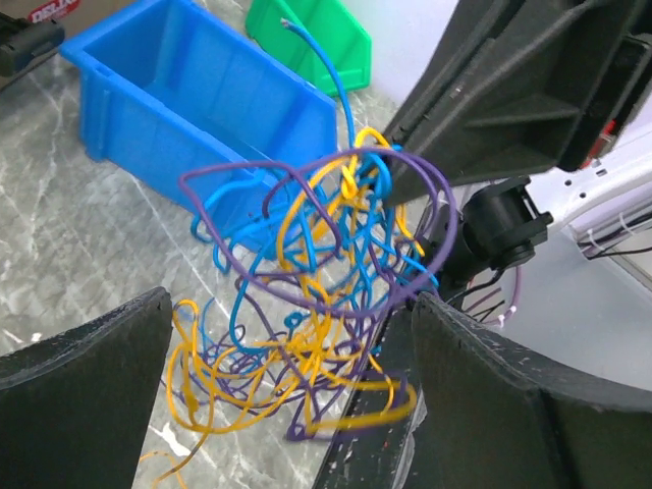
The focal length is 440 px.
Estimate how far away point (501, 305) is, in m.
0.589
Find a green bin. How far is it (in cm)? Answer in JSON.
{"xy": [318, 20], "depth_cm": 66.5}
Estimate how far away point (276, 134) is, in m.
0.503
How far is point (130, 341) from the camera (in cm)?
11.5
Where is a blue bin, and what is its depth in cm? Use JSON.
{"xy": [195, 104], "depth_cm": 51.2}
